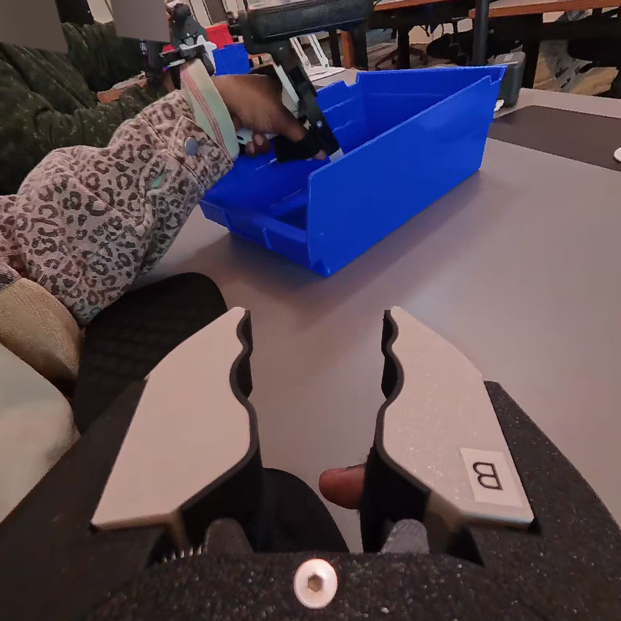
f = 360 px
The blue bin at (394, 184) sits 34.7 centimeters from the camera.
Comparing how far the spot at pixel (447, 12) and the grey table at (567, 277) are from the camera, the nearer is the grey table at (567, 277).
Looking through the camera, the spot at pixel (337, 267) is about 35.0 centimeters away.
The z-distance from the camera to the spot at pixel (164, 156) is 33.5 centimeters.
Measured from the camera, the spot at pixel (386, 145) is 31.3 centimeters away.
The spot at pixel (597, 379) is at a depth of 20.7 centimeters.
